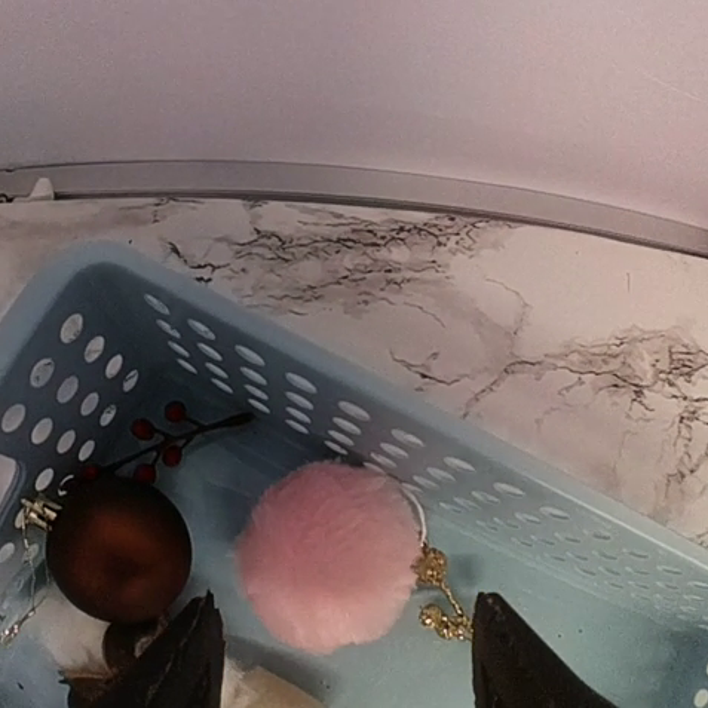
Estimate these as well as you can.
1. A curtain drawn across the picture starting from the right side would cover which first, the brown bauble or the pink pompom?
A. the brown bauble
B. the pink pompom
B.
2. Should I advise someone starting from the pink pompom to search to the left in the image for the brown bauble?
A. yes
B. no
A.
